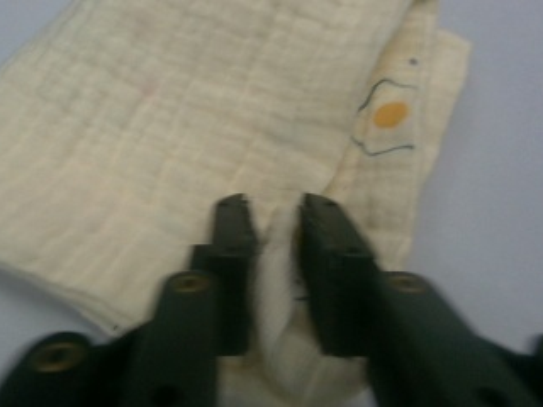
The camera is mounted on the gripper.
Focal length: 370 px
Measured from the camera, the point at (255,22) is 15.1 cm away.
From where the picture was taken, the point at (151,29) is about 15.4 cm away.
Depth-wise, of the point at (211,295) and the point at (294,309), the nearer is the point at (211,295).
The vector from the point at (12,336) to the point at (321,294) has a length of 10.5 cm.
Of the point at (162,311) and the point at (12,336), the camera is farther from the point at (12,336).
The scene depth at the point at (321,294) is 8.1 cm.
